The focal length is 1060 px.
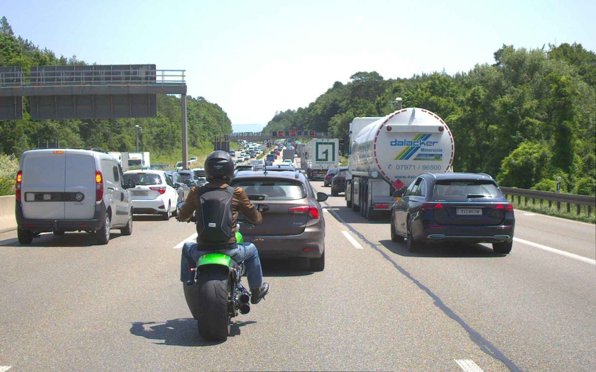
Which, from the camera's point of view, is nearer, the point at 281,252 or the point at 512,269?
the point at 281,252

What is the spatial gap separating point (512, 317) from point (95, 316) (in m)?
4.25

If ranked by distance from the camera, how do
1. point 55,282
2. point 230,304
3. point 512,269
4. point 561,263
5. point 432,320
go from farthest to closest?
point 561,263, point 512,269, point 55,282, point 432,320, point 230,304

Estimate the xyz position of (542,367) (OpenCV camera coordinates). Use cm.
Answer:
(190, 142, 818)

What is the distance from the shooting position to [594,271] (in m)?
16.2

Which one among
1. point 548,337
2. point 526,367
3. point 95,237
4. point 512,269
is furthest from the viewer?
point 95,237

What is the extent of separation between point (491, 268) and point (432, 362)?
833 centimetres

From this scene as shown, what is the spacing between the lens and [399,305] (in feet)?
38.9

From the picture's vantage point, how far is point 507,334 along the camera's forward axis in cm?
976

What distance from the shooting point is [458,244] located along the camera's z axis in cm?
1930

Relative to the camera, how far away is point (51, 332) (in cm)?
971

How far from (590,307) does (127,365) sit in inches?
229

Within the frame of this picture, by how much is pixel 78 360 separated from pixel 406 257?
10.8 meters

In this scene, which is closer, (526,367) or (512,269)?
(526,367)

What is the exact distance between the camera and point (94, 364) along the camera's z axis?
8.15m

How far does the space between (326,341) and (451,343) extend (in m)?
1.10

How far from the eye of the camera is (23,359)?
8348 millimetres

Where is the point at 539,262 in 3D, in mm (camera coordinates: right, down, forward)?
(4045, 1330, 17656)

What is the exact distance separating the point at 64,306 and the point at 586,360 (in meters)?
5.75

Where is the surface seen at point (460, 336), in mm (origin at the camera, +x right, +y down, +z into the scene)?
(1512, 1411, 9776)

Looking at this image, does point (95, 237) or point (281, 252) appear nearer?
point (281, 252)

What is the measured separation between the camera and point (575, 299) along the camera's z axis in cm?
1259

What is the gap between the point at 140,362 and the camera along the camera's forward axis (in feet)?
27.0
